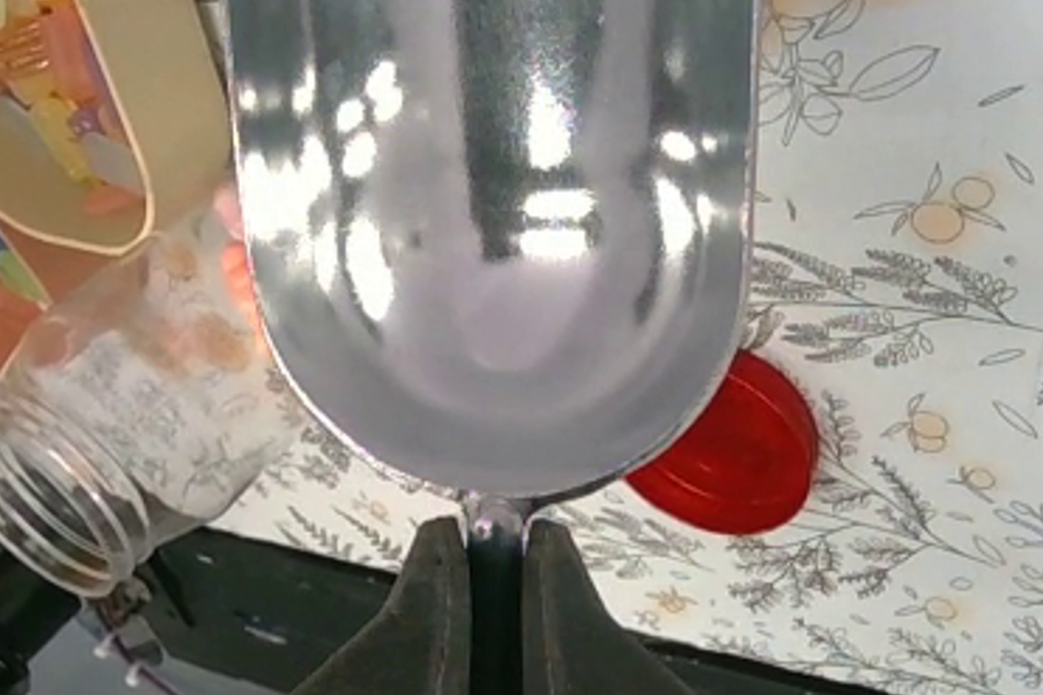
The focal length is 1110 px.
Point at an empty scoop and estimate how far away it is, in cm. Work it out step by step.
Pixel: (490, 85)
Endpoints: (231, 108), (754, 108)
Span in the image = 754 − 231 = 523 px
Physical span ≈ 6.0 cm
Depth = focal length × physical span ÷ span in the image = 1110 × 6.0 ÷ 523 = 12.7 cm
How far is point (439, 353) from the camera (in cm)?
13.0
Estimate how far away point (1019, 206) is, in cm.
23.9
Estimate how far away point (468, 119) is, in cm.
12.2
